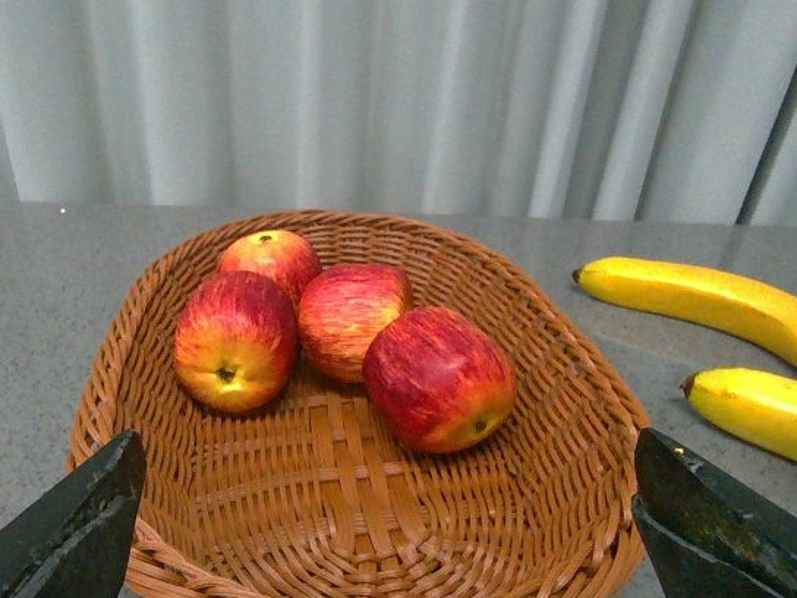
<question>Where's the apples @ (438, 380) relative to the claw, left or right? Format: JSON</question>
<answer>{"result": "right"}</answer>
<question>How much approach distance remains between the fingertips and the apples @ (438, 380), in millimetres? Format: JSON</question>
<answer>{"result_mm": 136}</answer>
